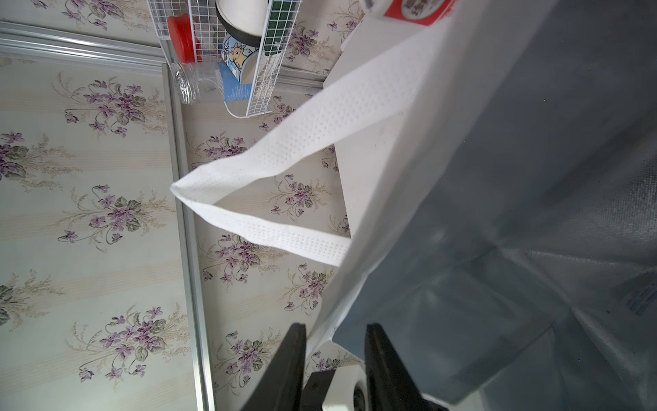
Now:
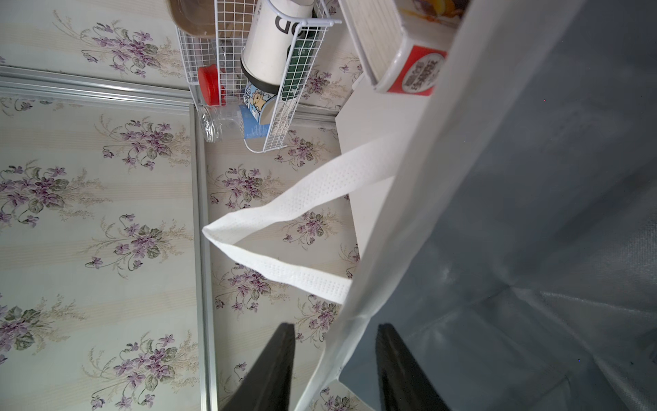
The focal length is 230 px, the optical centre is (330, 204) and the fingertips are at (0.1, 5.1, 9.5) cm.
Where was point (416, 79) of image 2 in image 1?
[417, 0]
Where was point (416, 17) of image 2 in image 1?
out of view
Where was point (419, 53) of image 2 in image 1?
out of view
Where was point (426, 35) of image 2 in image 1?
out of view
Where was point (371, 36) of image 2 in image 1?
out of view
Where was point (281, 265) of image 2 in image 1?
[267, 225]
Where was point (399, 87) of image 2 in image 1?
[397, 10]
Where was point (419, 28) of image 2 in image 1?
out of view
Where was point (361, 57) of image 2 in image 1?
out of view
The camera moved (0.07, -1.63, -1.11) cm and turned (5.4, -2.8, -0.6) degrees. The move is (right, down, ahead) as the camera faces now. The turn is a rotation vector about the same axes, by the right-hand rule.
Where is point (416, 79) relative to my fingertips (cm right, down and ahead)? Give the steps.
In image 1: (417, 0)
Lens distortion: small
With the camera's turn undone = (417, 0) rotated by (-5.4, 2.8, 0.6) degrees = (425, 33)
Disparity in y = 33 - 79 = -46 px
Pixels from centre = 33 - 204 = -171 px
Depth = (focal length * move down - pixels from centre * move ahead) / disparity = (230 * (-1.63) - (-171) * (-1.11)) / (-46) = (-374.9 - 189.81) / (-46) = -564.71 / (-46) = 12.3 cm
Right of the camera ≈ 4.6 cm
Down from the camera ≈ -6.2 cm
Offset = (right, down, depth) - fingertips = (4.6, -6.2, 12.3) - (0.1, 5.1, 9.5) = (4.5, -11.3, 2.8) cm
Between the fingers? no
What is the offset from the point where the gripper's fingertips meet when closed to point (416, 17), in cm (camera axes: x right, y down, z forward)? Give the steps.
In image 1: out of view, so can't triangulate
Depth by eye ≈ 11.6 cm
Right of the camera ≈ 4.3 cm
Down from the camera ≈ -8.8 cm
Offset = (right, down, depth) - fingertips = (4.3, -8.8, 11.6) - (0.1, 5.1, 9.5) = (4.2, -13.9, 2.1) cm
Between the fingers? no
